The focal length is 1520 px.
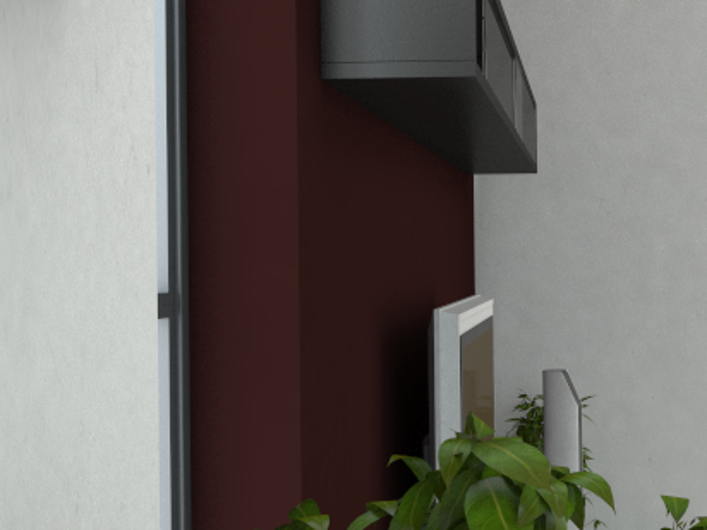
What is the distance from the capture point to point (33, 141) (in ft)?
4.85

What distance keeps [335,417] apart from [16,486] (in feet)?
5.71

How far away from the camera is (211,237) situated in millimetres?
2793

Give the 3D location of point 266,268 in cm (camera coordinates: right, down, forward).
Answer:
(-15, 1, 278)

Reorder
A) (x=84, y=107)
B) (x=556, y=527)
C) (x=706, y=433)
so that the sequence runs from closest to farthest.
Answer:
(x=556, y=527)
(x=84, y=107)
(x=706, y=433)

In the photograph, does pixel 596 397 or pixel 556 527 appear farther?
pixel 596 397

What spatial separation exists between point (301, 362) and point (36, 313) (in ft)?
4.34

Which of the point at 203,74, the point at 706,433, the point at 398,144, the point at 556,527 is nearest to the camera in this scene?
the point at 556,527

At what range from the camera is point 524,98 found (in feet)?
17.4

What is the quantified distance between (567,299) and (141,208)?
17.2 ft

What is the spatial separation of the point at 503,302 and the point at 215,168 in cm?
427

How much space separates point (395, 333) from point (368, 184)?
0.61m

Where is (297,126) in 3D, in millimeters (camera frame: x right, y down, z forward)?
(-99, -251, 2772)

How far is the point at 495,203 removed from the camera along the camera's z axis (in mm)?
6948

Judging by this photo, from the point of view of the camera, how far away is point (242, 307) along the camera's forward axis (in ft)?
9.14

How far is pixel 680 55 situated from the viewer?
6.81 metres

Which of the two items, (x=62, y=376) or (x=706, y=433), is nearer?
(x=62, y=376)

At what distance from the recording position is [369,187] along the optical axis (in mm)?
3663

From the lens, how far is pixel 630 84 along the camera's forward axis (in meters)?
6.85

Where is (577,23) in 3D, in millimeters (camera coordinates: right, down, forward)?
(1022, -1108, 6884)

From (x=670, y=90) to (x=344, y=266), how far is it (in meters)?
3.92

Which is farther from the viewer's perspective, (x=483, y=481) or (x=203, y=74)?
(x=203, y=74)

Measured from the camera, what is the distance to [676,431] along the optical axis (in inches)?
269
